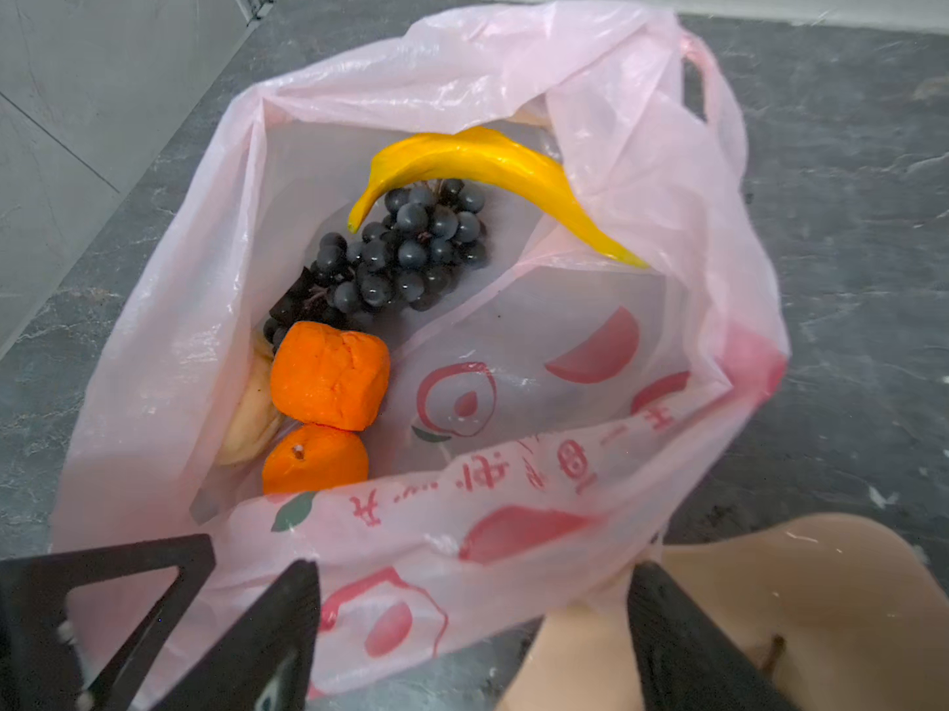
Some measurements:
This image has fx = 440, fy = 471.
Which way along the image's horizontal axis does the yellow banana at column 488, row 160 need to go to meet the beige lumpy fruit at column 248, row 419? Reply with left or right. left
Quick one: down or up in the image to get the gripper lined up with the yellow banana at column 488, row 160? up
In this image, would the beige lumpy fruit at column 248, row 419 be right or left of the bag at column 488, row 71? left
